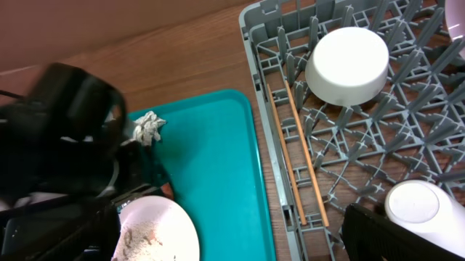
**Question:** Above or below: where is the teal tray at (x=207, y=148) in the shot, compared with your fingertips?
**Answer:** above

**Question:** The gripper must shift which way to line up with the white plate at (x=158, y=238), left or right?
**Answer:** left

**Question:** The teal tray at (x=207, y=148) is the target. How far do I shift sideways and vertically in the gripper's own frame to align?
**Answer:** left: 4.5cm, down: 14.3cm

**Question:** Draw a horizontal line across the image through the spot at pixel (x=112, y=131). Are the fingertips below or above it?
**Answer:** below

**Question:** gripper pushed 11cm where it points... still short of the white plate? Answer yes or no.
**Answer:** yes

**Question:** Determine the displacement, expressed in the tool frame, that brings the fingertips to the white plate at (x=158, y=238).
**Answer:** left: 12.5cm, down: 26.7cm, forward: 21.7cm

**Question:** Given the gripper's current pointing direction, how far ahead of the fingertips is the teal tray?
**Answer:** roughly 31.4cm

